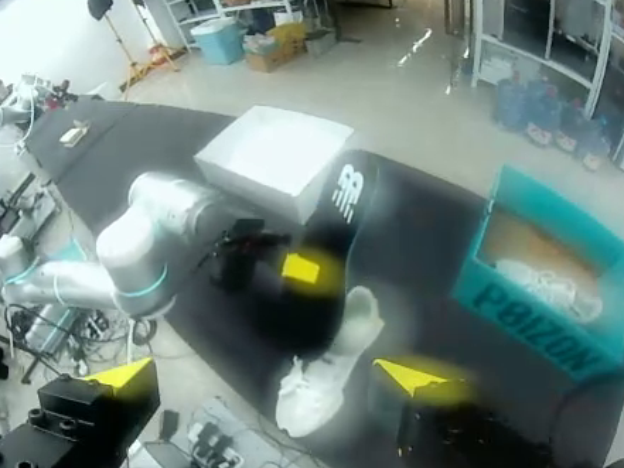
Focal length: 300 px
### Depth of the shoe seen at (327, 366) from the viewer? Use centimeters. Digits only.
41

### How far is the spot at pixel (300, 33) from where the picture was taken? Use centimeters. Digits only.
293

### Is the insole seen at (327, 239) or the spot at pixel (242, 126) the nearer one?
insole seen at (327, 239)

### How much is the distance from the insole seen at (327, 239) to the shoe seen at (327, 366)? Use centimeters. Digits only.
21

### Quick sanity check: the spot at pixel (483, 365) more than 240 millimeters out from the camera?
Yes

